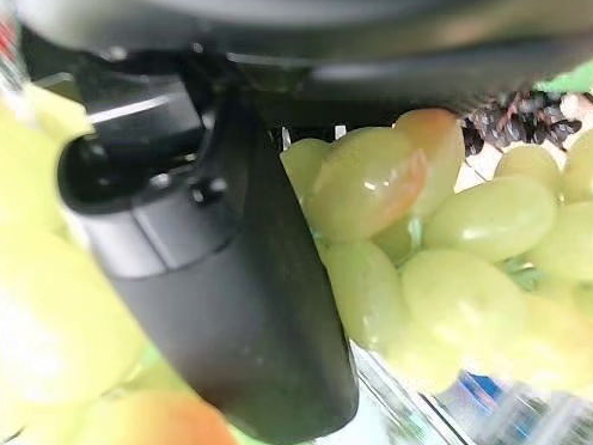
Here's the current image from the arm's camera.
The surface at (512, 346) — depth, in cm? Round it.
8 centimeters or so.
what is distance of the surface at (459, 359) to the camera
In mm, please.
84 millimeters or so.
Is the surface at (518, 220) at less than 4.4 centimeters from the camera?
No.
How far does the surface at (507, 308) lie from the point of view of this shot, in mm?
78 millimeters from the camera.
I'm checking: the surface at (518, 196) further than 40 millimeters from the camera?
Yes.
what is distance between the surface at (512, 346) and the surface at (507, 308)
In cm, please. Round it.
Around 1 centimeter.
